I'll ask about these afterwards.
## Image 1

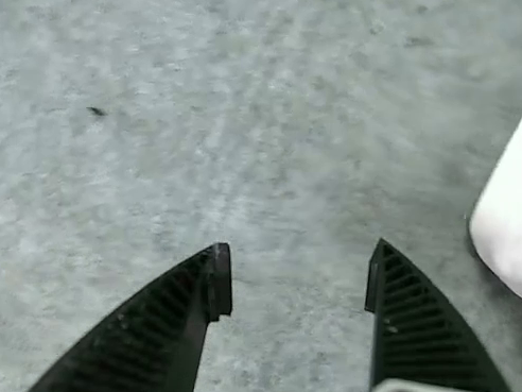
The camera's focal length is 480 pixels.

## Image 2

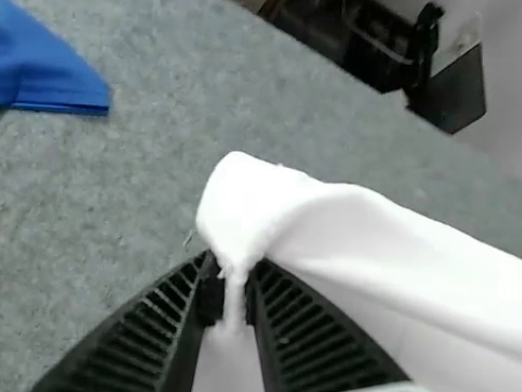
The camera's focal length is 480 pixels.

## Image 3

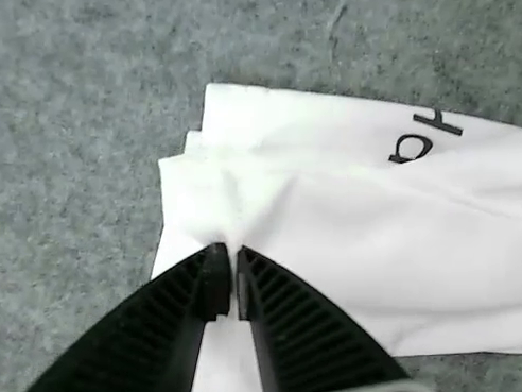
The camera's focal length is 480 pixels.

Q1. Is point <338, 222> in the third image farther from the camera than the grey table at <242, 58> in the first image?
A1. no

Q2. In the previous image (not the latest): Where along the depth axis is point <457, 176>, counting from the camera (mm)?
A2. 525 mm

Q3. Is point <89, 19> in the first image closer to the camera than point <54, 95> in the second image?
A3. yes

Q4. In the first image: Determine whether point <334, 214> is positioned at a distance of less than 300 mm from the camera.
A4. yes

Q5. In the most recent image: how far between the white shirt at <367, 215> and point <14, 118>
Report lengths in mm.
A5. 117 mm

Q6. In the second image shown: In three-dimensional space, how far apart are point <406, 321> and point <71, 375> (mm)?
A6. 119 mm

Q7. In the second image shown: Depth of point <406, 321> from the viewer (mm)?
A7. 169 mm

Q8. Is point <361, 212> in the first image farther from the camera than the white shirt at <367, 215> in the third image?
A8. yes

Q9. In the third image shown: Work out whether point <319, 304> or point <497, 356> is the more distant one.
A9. point <497, 356>

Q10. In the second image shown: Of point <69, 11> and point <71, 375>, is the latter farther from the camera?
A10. no

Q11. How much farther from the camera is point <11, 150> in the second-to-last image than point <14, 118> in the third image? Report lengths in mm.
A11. 214 mm

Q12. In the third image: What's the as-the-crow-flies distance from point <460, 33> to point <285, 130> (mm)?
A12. 68 mm

